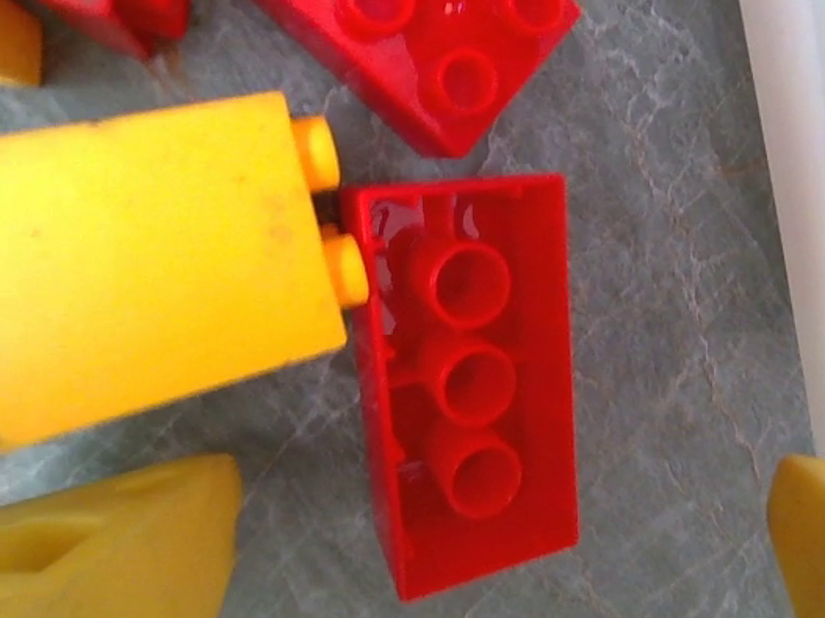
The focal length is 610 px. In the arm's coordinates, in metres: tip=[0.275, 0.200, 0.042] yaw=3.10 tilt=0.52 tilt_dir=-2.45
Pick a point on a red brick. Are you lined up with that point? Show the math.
Red brick: at (468, 377)
Going straight down, the gripper lands at: (502, 478)
Offset right in the picture ≈ -0.005 m
Offset up in the picture ≈ 0.015 m
Picture right, in the arm's axes = (cos(yaw), sin(yaw)) = (cos(3.10), sin(3.10)) = (-0.999, 0.042)
Picture up, in the arm's axes = (-sin(yaw), cos(yaw)) = (-0.042, -0.999)
Move = offset right · picture right + offset up · picture up = -0.005 · (-0.999, 0.042) + 0.015 · (-0.042, -0.999) = (0.004, -0.015) m
Target = tip + move = (0.275, 0.200) + (0.004, -0.015) = (0.279, 0.185) m
Distance to move = √(0.004² + (-0.015)²) = 0.016 m
Lined up (within 0.02 m)? 0.016 < 0.02, so yes
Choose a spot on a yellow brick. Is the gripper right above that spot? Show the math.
Yellow brick: at (155, 260)
Going straight down, the gripper lands at: (502, 478)
Offset right in the picture ≈ -0.045 m
Offset up in the picture ≈ 0.037 m
Picture right, in the arm's axes = (cos(yaw), sin(yaw)) = (cos(3.10), sin(3.10)) = (-0.999, 0.042)
Picture up, in the arm's axes = (-sin(yaw), cos(yaw)) = (-0.042, -0.999)
Move = offset right · picture right + offset up · picture up = -0.045 · (-0.999, 0.042) + 0.037 · (-0.042, -0.999) = (0.043, -0.039) m
Target = tip + move = (0.275, 0.200) + (0.043, -0.039) = (0.318, 0.161) m
Distance to move = √(0.043² + (-0.039)²) = 0.058 m
Lined up (within 0.02 m)? 0.058 ≥ 0.02, so no
